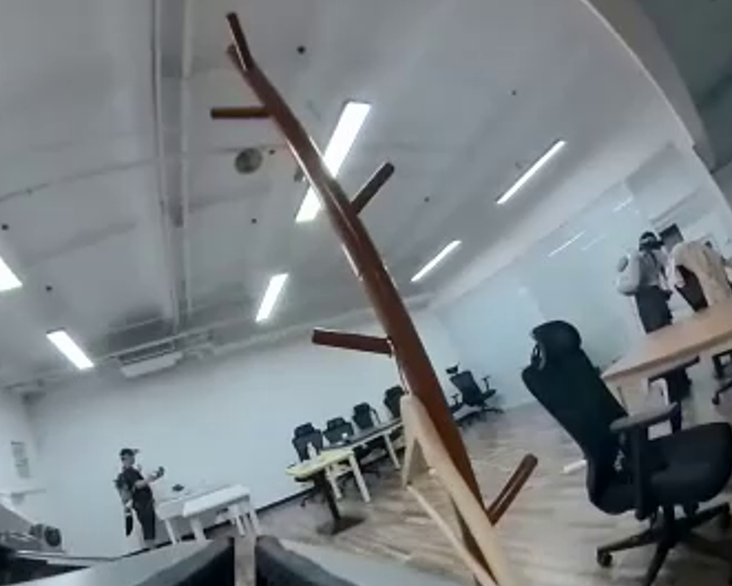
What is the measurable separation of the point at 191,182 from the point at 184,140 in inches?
24.10

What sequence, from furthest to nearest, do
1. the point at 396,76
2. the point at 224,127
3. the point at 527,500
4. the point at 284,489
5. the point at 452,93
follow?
the point at 284,489 → the point at 452,93 → the point at 396,76 → the point at 224,127 → the point at 527,500

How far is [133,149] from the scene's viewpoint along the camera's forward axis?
2.058m

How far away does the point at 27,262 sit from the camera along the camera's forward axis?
80.81 inches

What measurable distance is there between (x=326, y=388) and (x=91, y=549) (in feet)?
14.741

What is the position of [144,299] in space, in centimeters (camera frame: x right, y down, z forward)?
(-272.7, -2.4, 360.4)

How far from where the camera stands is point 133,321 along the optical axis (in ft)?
12.582

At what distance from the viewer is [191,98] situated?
7.045 feet

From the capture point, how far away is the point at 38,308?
2.479m

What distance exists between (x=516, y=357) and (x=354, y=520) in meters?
4.246

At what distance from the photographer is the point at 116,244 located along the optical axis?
266.8 cm

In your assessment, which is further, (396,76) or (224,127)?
(396,76)

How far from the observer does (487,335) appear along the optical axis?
21.379 ft

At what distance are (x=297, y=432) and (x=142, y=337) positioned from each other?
9.043 feet

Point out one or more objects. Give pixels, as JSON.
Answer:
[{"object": "hanger", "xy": [450, 494]}]

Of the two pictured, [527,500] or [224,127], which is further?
[224,127]

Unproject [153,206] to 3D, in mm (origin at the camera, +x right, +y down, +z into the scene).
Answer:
(-1834, -877, 2640)

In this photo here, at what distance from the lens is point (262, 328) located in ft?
17.577
